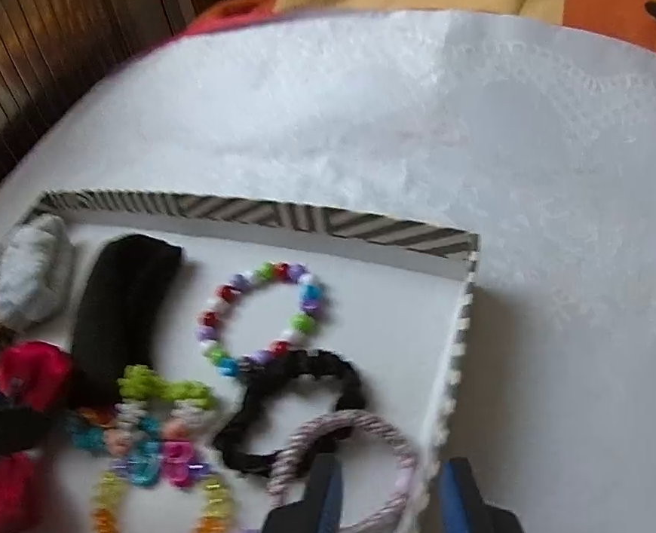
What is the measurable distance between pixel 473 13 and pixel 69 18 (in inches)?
21.52

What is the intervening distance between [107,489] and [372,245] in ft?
0.610

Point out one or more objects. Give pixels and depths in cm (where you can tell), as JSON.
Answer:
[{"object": "lilac woven band", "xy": [354, 477]}, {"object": "white-covered table", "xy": [633, 287], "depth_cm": 22.2}]

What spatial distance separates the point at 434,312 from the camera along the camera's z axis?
9.06 inches

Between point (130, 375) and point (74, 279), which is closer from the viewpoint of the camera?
point (130, 375)

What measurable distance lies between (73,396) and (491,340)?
21.6 centimetres

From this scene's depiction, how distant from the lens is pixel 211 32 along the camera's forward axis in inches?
16.29

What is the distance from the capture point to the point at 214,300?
0.252 m

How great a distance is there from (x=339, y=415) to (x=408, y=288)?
85 mm

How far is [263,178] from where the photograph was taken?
0.329 m

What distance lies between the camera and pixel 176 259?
273mm

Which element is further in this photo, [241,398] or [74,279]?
[74,279]

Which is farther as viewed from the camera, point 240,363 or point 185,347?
point 185,347

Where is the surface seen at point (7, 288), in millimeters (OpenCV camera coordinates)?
(-215, 3, 257)

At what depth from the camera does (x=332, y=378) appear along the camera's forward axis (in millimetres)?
214

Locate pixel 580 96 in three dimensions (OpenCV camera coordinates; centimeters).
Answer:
(16.9, -12.8, 27.5)

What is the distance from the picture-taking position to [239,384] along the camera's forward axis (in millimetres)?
221

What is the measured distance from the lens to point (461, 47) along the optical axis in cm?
31.0
